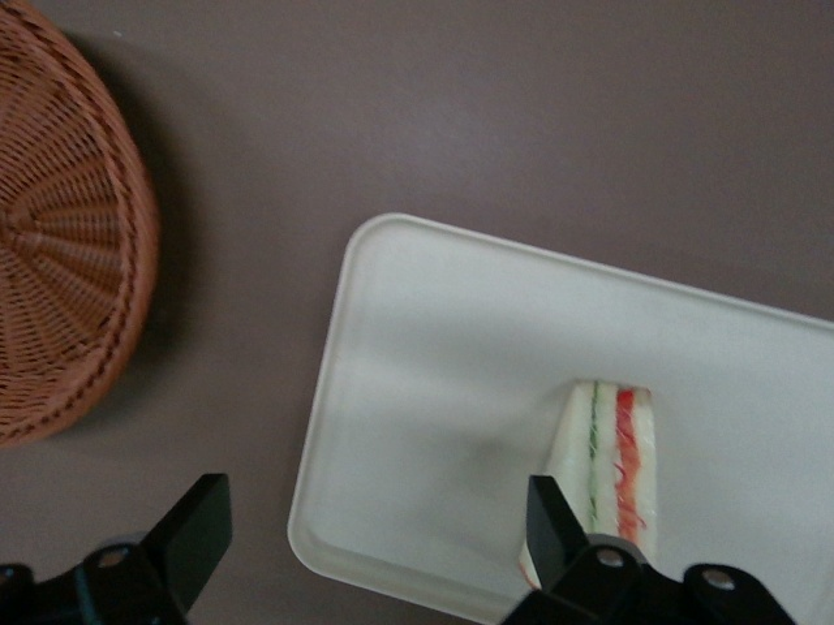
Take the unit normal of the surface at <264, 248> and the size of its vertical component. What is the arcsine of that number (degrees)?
90

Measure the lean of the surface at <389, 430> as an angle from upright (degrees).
90

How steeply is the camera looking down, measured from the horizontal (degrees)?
79

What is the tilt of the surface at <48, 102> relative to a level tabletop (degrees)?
5

